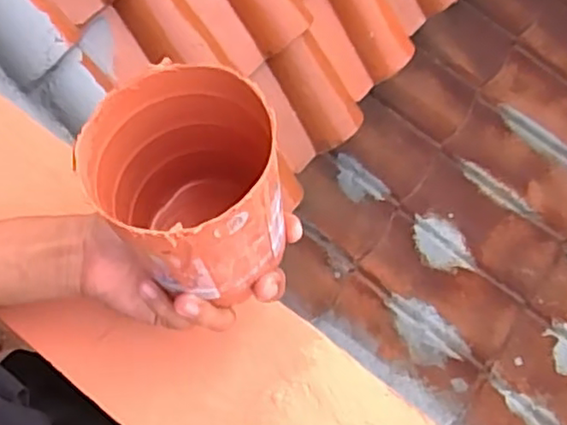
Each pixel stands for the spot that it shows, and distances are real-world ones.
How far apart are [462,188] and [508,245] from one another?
7.18 inches

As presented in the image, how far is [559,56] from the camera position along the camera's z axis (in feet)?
6.188

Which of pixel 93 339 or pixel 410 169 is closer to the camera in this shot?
pixel 93 339

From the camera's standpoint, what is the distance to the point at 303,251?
5.315 ft

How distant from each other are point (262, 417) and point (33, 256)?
18.5 centimetres

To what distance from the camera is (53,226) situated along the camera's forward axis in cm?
42.4

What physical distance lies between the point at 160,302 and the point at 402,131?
1426 mm

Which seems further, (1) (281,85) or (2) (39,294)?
(1) (281,85)

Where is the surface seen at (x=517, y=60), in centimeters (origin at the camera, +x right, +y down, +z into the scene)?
(63.9, -41.8, 185.6)

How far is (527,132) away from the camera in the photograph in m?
1.815

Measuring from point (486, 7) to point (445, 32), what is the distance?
6.04 inches

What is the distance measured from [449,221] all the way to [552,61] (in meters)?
0.568

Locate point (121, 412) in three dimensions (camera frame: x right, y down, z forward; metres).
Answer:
(-0.109, 0.135, 0.438)

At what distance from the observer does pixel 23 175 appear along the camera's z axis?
19.20 inches

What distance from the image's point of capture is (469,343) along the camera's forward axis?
1630 mm

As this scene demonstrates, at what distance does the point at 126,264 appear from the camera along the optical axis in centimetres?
40.5

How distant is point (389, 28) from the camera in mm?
1321

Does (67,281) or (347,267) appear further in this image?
(347,267)

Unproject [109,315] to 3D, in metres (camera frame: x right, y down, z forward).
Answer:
(-0.122, 0.072, 0.453)

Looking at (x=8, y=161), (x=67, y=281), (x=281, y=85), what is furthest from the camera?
(x=281, y=85)

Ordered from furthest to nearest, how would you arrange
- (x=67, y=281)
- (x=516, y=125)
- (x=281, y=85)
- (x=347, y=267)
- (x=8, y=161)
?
(x=516, y=125), (x=347, y=267), (x=281, y=85), (x=8, y=161), (x=67, y=281)

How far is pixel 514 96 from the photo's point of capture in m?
1.836

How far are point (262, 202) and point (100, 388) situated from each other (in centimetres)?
22.5
